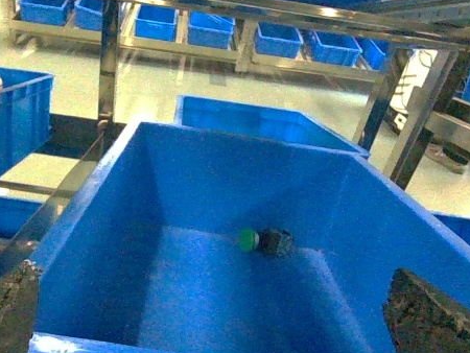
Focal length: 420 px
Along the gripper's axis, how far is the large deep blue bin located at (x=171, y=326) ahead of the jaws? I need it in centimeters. 26.6 centimeters
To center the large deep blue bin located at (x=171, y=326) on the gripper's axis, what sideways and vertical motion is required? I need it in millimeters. 15 millimeters left, then 318 millimeters down
